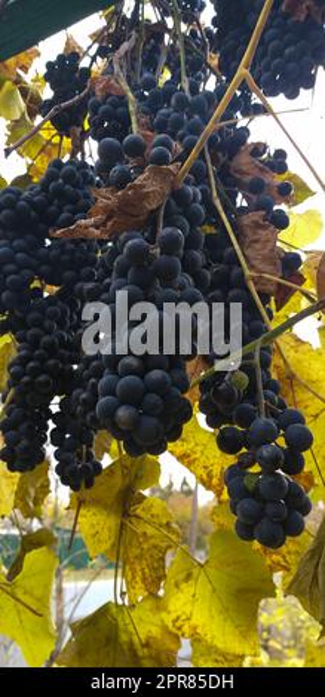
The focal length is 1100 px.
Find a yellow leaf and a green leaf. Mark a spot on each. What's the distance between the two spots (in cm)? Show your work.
Yellow leaf: pixel (129, 522), depth ≈ 87.6 cm
Green leaf: pixel (218, 595), depth ≈ 81.4 cm
Difference across the image ≈ 8.1 cm
Depth difference = 87.6 - 81.4 = 6.2 cm
Straight-line distance = sqrt(difference across the image^2 + depth difference^2) = sqrt(8.1^2 + 6.2^2) = 10.2 cm
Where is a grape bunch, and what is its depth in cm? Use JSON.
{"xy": [273, 481], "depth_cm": 57.8}
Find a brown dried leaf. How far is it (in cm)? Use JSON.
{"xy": [125, 205], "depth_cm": 62.2}
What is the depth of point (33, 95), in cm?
103.6
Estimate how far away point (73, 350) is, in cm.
73.9
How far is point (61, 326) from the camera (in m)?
0.74
